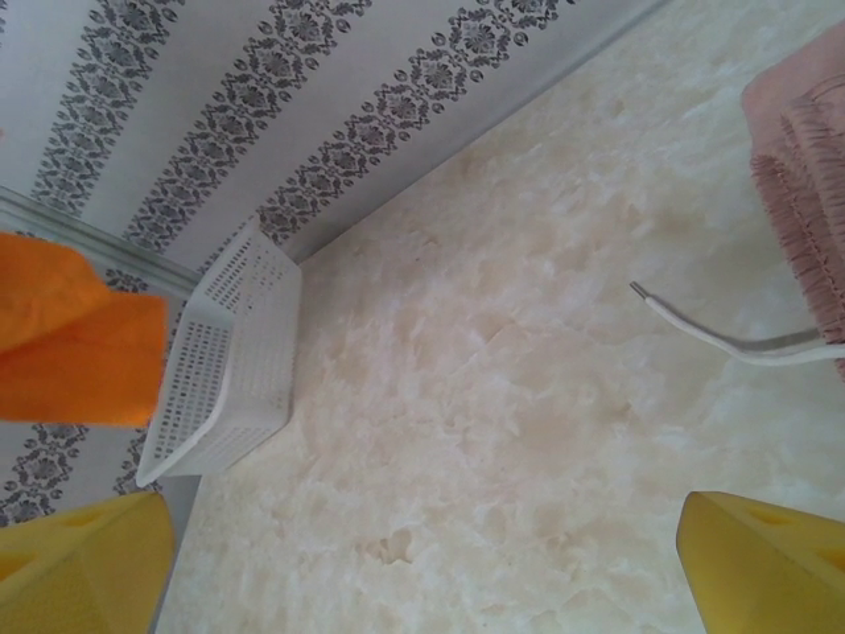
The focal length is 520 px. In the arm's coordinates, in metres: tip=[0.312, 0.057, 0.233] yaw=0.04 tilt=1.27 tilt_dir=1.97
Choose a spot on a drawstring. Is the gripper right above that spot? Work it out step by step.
Drawstring: pixel (741, 350)
Spot straight below the gripper: (827, 629)
Error right in the image ≈ 0.015 m, after correcting for the viewing angle (in raw pixels, the point is left of the landing spot)
Error up in the image ≈ 0.127 m
Image right, in the arm's axes = (cos(yaw), sin(yaw)) = (cos(0.04), sin(0.04)) = (0.999, 0.040)
Image up, in the arm's axes = (-sin(yaw), cos(yaw)) = (-0.040, 0.999)
Move = error right × image right + error up × image up = 0.015 × (0.999, 0.040) + 0.127 × (-0.040, 0.999) = (0.010, 0.127) m
Target = tip + move = (0.312, 0.057) + (0.010, 0.127) = (0.322, 0.184) m
Distance to move = √(0.010² + 0.127²) = 0.127 m
Lined up (within 0.02 m)? 0.127 ≥ 0.02, so no
